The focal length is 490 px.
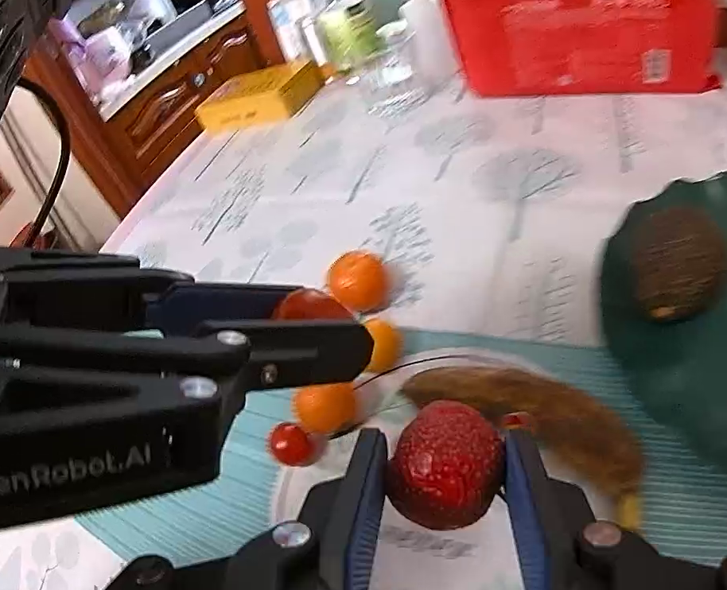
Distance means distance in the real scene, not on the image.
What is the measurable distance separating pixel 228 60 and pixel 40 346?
1921mm

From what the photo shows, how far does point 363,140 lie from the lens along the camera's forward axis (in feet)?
1.75

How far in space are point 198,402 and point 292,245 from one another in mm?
375

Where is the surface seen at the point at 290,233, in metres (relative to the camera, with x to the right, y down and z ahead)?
(-0.070, -0.059, 0.460)

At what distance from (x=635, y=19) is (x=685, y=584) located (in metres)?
0.49

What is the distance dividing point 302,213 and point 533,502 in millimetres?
419

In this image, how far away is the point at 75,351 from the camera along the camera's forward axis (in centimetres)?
8.4

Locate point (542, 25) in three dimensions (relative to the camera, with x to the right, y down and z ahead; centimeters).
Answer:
(16.5, -27.1, 40.5)

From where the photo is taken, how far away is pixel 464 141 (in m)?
0.47

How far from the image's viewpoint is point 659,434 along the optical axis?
222 millimetres

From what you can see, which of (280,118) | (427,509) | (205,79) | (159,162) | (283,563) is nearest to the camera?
(283,563)

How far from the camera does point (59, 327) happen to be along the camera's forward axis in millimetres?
125

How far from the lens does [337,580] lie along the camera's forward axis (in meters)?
0.07

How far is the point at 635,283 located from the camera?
0.826 feet

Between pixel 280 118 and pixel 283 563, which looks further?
pixel 280 118

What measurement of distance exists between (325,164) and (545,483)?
478mm

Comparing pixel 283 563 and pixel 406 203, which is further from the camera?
pixel 406 203

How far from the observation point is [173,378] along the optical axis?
85mm

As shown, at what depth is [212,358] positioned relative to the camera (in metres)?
0.10

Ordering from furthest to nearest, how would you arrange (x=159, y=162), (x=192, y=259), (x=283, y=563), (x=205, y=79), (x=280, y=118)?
(x=205, y=79)
(x=159, y=162)
(x=280, y=118)
(x=192, y=259)
(x=283, y=563)

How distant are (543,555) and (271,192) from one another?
501 millimetres

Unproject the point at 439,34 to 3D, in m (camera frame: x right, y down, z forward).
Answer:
(0.083, -0.326, 0.541)

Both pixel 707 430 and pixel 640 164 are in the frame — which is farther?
pixel 640 164
